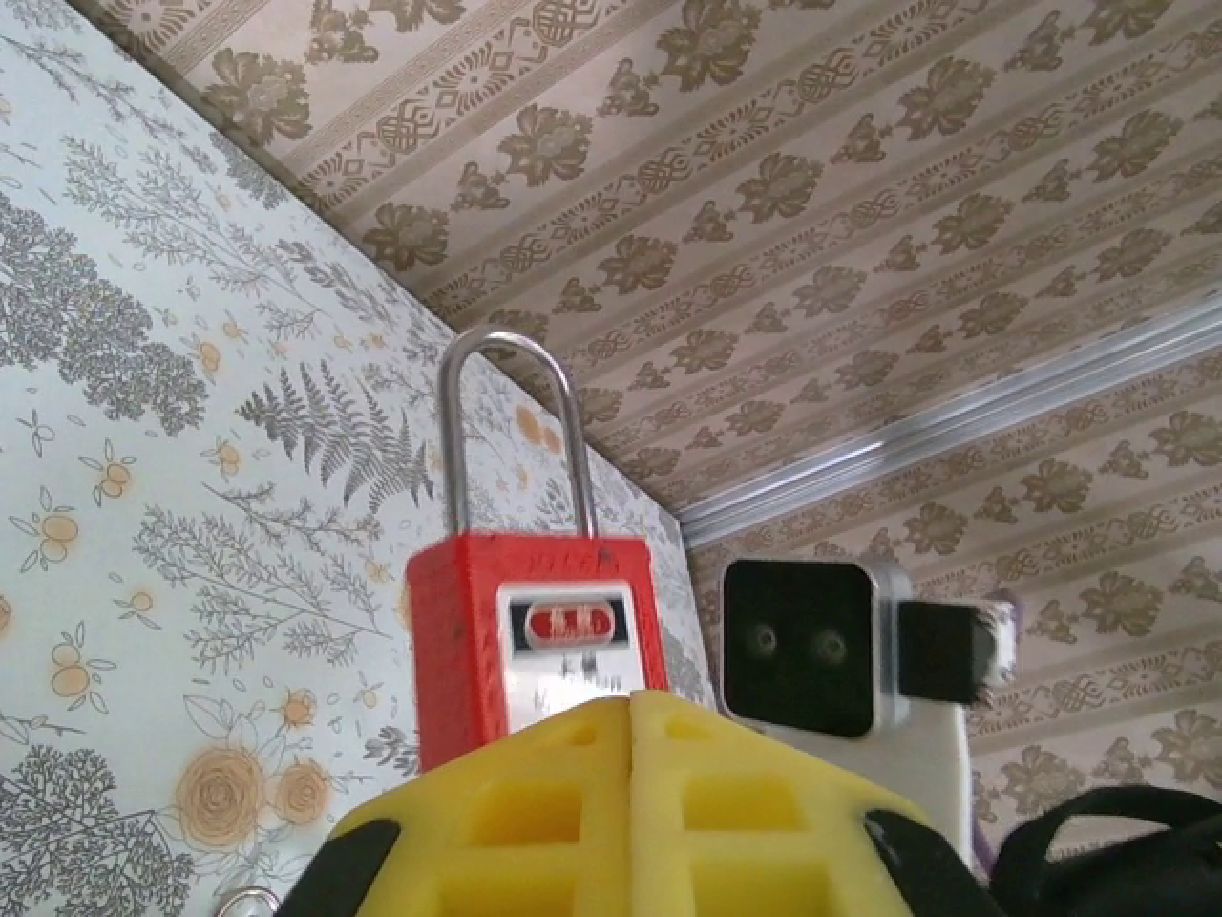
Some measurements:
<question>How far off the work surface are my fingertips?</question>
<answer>26.3 centimetres</answer>
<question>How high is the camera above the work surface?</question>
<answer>30.7 centimetres</answer>
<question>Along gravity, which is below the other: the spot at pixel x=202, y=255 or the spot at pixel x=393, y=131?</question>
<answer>The spot at pixel x=202, y=255</answer>
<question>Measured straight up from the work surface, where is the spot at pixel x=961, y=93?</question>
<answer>44.2 centimetres</answer>
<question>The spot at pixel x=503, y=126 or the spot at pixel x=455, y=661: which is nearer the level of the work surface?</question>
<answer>The spot at pixel x=503, y=126</answer>
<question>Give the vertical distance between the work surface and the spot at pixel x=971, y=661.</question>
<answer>30.0 centimetres</answer>
